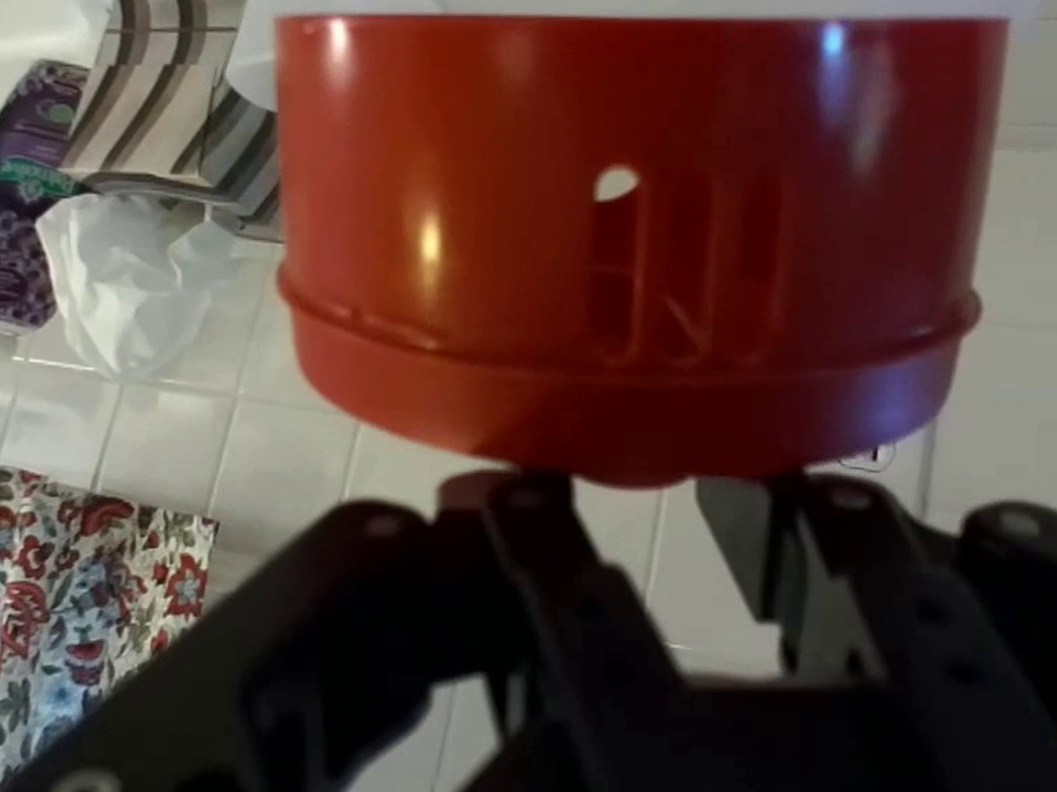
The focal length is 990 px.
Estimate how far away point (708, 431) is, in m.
0.125
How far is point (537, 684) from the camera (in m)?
0.096
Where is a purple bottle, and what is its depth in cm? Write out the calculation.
Pixel: (8, 289)
Edges: (5, 358), (48, 61)
Span in the image = sqrt((48 - 5)^2 + (358 - 61)^2) = 300 px
True span: about 24.8 cm
Distance from the camera = focal length * true span / span in the image = 990 * 24.8 / 300 = 81.8 cm
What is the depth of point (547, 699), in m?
0.090
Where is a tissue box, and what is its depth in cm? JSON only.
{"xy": [171, 136], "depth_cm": 60.1}
